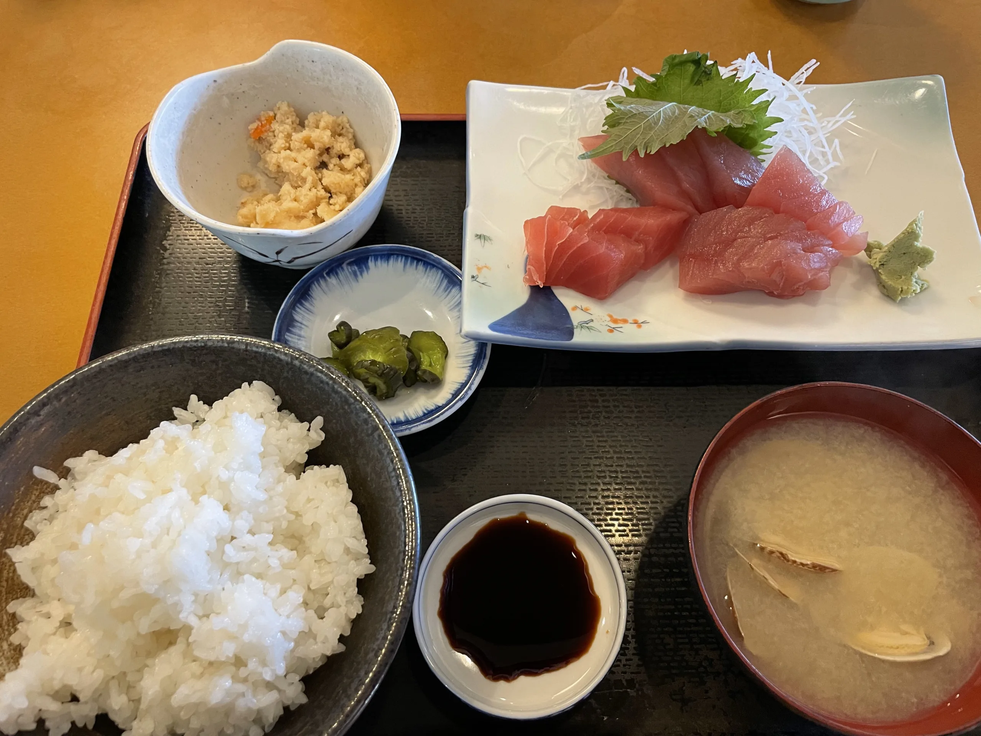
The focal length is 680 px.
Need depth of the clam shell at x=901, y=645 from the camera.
The image puts the clam shell at x=901, y=645 at a depth of 9.0 inches.
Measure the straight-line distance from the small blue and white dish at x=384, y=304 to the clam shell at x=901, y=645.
Measured in 3D, the distance from the small blue and white dish at x=384, y=304 to the clam shell at x=901, y=645 is 9.5 inches.
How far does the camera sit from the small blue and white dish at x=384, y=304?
The small blue and white dish at x=384, y=304 lies at roughly 12.5 inches from the camera.
